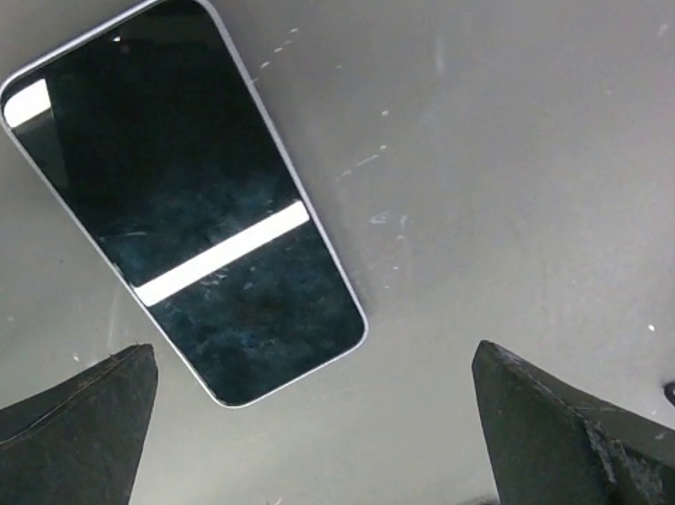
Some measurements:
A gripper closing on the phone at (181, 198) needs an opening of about 6.8 cm.
